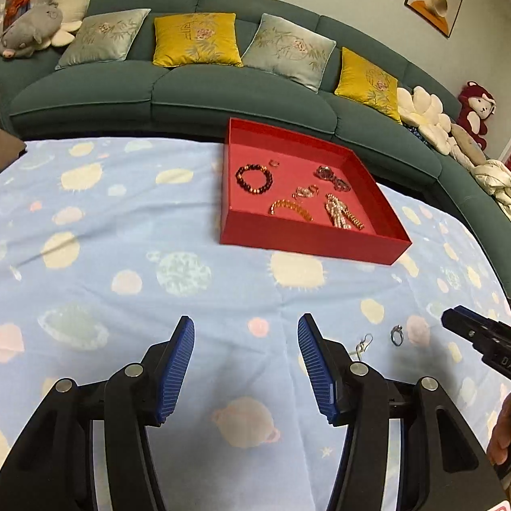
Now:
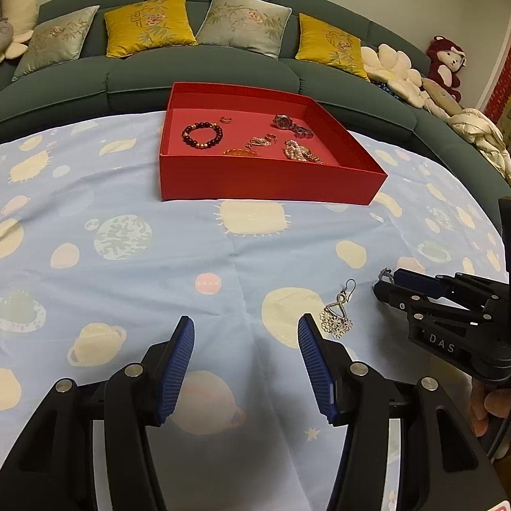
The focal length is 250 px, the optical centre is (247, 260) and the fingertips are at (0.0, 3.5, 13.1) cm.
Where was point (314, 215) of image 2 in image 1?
[347, 274]
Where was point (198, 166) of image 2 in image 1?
[260, 225]
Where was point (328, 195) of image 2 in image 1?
[360, 255]
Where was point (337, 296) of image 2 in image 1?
[356, 346]
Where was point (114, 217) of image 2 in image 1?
[175, 253]
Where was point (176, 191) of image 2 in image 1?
[233, 238]
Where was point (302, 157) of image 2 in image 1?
[341, 215]
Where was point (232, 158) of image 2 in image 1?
[288, 220]
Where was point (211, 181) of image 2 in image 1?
[266, 234]
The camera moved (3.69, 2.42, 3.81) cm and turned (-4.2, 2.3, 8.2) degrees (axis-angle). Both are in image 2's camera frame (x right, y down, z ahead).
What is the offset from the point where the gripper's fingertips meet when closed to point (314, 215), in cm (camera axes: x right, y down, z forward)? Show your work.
In image 1: (347, 274)
Lens distortion: small
Corrected for the turn = (347, 274) rotated by (4.2, -2.3, -8.2) degrees = (335, 242)
Disparity in y = 242 - 215 = 27 px
Pixels from centre = 242 - 260 = -18 px
Depth = (focal length · move down - pixels from centre · move ahead) / disparity = (250 · 2.42 - (-18) · 3.81) / 27 = (605 - (-68.58)) / 27 = 673.58 / 27 = 24.9 cm
Right of the camera ≈ 7.0 cm
Down from the camera ≈ -4.6 cm
From the fingertips = (right, down, depth) - fingertips = (7.0, -4.6, 24.9) - (0.0, 3.5, 13.1) = (7.0, -8.1, 11.8) cm
Between the fingers? no
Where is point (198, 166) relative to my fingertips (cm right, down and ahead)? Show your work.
In image 1: (260, 225)
Lens distortion: small
Corrected for the turn = (260, 225) rotated by (4.2, -2.3, -8.2) degrees = (244, 205)
Disparity in x = 244 - 198 = 46 px
Pixels from centre = 244 - 247 = -3 px
Depth = (focal length · move right - pixels from centre · move ahead) / disparity = (250 · 3.69 - (-3) · 3.81) / 46 = (922.5 - (-11.43)) / 46 = 933.93 / 46 = 20.3 cm
Right of the camera ≈ -4.2 cm
Down from the camera ≈ -8.1 cm
From the fingertips = (right, down, depth) - fingertips = (-4.2, -8.1, 20.3) - (0.0, 3.5, 13.1) = (-4.2, -11.6, 7.2) cm
Between the fingers? no
